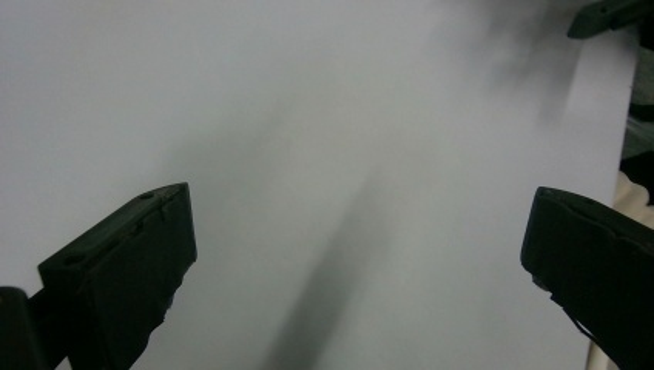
What distance separates point (440,187) from the camera? Answer in centimetres. Digits only.
=> 20.6
Depth check: which is nearer the camera, point (60,150) or point (627,352)?
=> point (627,352)
What depth would a depth sensor at the camera report for point (483,178)? Answer in centimetres. Digits only.
=> 21.3
Would point (261,248) be farther from the viewpoint than point (454,54)?
=> no
